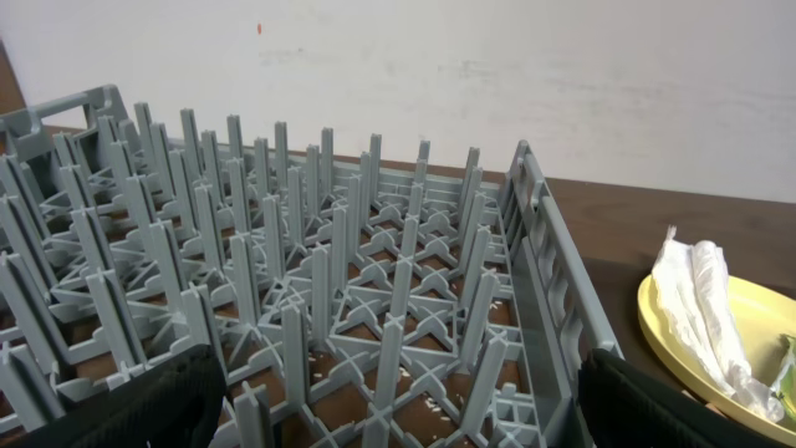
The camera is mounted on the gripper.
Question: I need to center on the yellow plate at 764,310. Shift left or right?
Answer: right

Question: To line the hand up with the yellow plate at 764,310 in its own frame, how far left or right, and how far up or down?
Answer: 0.341 m to the right / 0.166 m down

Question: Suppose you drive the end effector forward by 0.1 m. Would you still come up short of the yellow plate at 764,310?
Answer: yes

